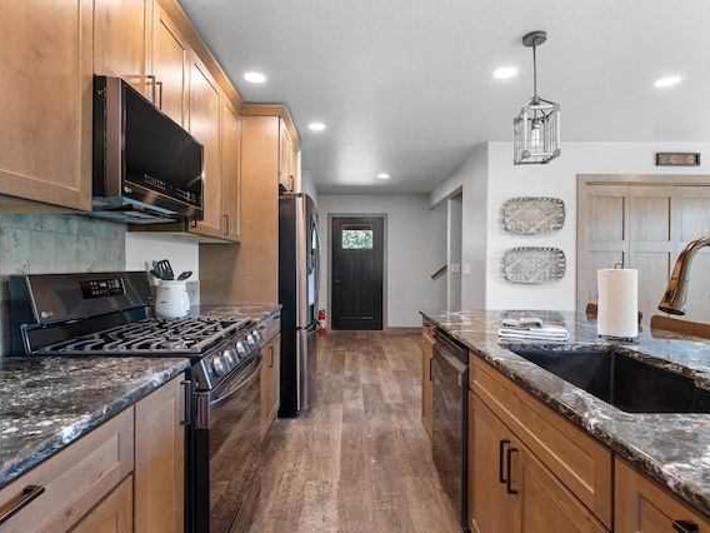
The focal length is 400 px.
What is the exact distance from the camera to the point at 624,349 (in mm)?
1461

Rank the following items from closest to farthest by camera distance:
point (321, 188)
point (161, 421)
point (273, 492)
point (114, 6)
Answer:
point (161, 421) < point (114, 6) < point (273, 492) < point (321, 188)

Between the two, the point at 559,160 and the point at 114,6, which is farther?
the point at 559,160

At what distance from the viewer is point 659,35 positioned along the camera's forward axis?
2084 mm

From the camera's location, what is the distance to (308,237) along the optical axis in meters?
3.14

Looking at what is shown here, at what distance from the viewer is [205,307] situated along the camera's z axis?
2.81 metres

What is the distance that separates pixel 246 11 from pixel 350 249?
16.8ft

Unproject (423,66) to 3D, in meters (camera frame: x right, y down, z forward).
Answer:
(0.41, -1.21, 2.40)

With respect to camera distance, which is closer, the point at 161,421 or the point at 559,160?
the point at 161,421

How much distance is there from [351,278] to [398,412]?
3.91 metres

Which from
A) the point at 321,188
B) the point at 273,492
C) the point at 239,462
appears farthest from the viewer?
the point at 321,188

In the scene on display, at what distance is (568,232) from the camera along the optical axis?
12.8 ft

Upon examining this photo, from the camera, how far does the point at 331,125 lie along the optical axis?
3.43 m

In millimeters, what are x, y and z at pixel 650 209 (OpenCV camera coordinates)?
(2936, -565, 3952)

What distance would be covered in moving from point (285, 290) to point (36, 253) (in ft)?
5.53

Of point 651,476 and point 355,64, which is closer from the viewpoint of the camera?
point 651,476

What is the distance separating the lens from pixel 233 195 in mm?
2712

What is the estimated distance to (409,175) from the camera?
5.38 m

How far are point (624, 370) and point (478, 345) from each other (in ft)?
1.76

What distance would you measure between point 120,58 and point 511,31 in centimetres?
181

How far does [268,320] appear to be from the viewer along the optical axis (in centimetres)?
250

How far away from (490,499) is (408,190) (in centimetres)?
549

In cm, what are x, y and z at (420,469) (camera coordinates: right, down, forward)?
(38, 116, 227)
